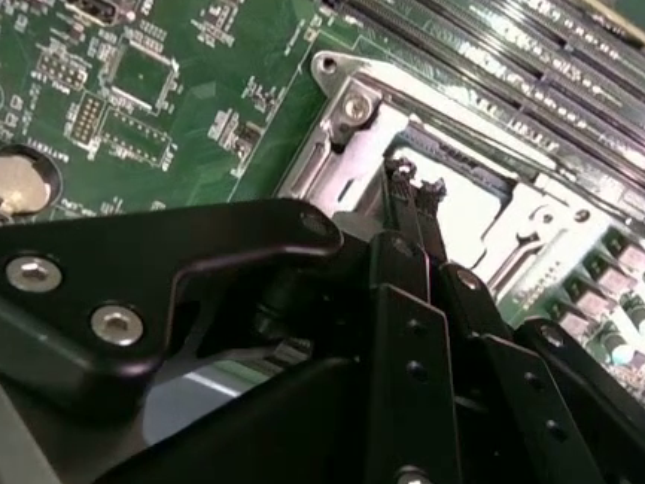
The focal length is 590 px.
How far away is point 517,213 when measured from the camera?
0.592 feet

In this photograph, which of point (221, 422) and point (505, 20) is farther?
point (505, 20)

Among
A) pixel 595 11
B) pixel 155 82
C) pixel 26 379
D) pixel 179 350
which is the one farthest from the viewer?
pixel 155 82

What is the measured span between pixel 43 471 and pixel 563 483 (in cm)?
6.2

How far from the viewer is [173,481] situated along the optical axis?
6.3cm

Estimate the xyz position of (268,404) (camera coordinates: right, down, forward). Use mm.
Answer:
(-7, 21, 77)

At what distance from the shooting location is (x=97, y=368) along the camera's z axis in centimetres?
6.8

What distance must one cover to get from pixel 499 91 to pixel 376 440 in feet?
0.414

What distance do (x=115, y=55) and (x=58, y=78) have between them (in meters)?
0.019

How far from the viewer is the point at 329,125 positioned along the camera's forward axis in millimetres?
172

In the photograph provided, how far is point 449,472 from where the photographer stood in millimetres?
68

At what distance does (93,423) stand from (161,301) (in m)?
0.017

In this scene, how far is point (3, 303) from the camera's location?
0.069 metres

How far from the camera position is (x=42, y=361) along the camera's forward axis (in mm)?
69

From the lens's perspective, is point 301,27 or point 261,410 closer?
point 261,410

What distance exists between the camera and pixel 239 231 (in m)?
0.100

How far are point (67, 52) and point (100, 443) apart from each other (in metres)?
0.135

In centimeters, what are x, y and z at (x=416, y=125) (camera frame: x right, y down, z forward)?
(2.7, -3.4, 17.1)

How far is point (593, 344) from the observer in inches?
8.31

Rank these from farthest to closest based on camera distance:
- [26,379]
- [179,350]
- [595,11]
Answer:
[595,11] → [179,350] → [26,379]

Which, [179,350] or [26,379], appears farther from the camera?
[179,350]

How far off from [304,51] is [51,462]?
0.425ft

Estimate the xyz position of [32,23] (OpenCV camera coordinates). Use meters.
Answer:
(-0.081, -0.061, 0.167)
